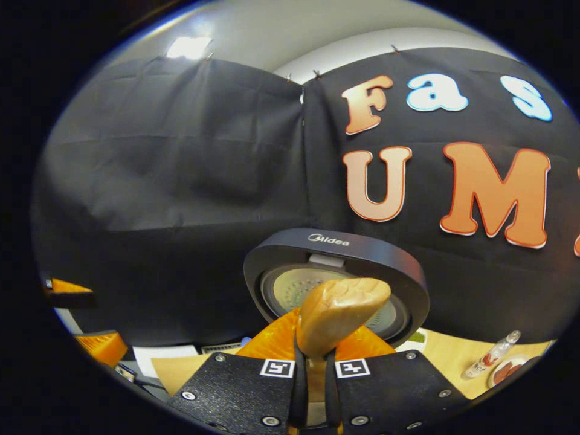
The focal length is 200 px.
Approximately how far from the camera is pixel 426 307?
0.123m

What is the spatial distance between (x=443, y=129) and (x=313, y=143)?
22.44 inches

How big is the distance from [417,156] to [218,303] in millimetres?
1107

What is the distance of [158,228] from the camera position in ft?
2.220

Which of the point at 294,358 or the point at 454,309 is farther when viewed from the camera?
the point at 454,309

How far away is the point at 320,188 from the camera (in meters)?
0.828

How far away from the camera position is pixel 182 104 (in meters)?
0.627

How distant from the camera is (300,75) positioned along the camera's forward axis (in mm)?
859

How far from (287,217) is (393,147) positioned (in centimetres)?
57.1

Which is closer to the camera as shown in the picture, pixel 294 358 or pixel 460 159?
pixel 294 358

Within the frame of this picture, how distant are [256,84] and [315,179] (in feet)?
2.197

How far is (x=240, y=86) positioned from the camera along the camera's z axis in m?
0.735

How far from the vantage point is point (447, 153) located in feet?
1.325

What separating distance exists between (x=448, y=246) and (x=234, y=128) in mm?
985

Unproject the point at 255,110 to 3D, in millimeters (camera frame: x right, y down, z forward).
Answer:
(-187, -593, 803)

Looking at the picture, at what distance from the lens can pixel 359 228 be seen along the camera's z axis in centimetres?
70.9

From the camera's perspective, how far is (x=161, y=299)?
26.87 inches

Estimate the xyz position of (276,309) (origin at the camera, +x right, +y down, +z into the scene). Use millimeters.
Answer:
(-24, 153, 255)

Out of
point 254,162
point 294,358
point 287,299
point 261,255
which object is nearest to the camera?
point 294,358

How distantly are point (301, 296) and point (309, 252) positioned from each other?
3.72 inches

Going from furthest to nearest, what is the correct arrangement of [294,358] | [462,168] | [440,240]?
[440,240] → [462,168] → [294,358]

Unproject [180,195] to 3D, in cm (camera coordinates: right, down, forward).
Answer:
(-46.3, -10.6, 71.9)

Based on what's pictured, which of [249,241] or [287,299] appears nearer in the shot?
[287,299]
